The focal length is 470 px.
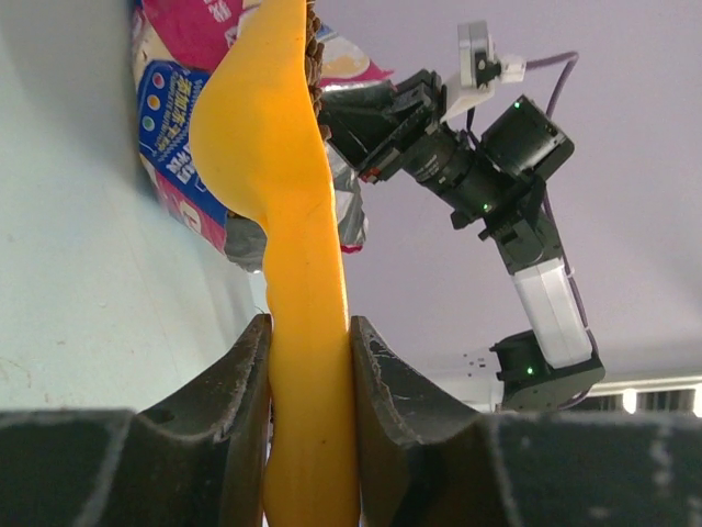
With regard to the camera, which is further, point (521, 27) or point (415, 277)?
point (415, 277)

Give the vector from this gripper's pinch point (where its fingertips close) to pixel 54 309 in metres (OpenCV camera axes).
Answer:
(-0.191, 0.013, 0.159)

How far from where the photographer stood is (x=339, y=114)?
43.5 cm

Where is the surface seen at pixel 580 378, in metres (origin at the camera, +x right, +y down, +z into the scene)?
(0.284, 0.142, 0.599)

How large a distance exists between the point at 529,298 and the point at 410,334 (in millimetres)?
475

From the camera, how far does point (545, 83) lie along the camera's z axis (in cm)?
80.3

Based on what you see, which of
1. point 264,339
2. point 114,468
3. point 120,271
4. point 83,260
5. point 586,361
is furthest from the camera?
point 586,361

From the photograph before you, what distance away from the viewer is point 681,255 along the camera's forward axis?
90.3 cm

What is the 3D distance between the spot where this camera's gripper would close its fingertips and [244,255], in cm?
20.2

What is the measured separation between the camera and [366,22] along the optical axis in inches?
31.06

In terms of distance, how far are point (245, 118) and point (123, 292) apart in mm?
304

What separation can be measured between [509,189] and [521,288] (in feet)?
0.431

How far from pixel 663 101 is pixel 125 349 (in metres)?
0.890

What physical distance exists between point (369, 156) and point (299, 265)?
0.338 m

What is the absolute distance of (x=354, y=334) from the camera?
0.122m

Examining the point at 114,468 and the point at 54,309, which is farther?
the point at 54,309

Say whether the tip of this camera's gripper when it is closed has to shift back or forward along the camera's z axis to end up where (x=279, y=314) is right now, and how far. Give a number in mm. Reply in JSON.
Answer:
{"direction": "back", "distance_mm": 28}

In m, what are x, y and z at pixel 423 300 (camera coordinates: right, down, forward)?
(0.147, 0.075, 0.975)

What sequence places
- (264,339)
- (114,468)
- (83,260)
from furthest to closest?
1. (83,260)
2. (264,339)
3. (114,468)

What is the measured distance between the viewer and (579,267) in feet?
3.033

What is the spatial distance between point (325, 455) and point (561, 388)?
1.905 ft

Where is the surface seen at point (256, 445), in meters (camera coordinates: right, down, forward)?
(-0.017, 0.033, 0.084)

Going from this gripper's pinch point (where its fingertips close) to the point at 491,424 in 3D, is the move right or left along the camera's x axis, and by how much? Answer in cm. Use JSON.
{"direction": "right", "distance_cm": 2.2}

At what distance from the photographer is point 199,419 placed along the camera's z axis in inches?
2.69

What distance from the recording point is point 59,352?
307 mm

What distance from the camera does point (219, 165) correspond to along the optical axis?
0.484 ft

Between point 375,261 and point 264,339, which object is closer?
point 264,339
